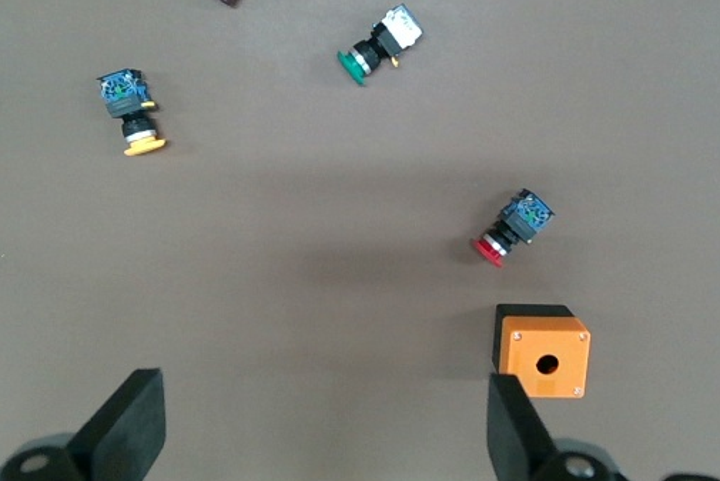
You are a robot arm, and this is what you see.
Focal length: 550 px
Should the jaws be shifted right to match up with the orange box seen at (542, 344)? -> Yep
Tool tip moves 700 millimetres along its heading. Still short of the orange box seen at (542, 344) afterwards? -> Nope
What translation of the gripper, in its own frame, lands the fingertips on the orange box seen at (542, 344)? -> Right: 183 millimetres, down: 137 millimetres and forward: 351 millimetres
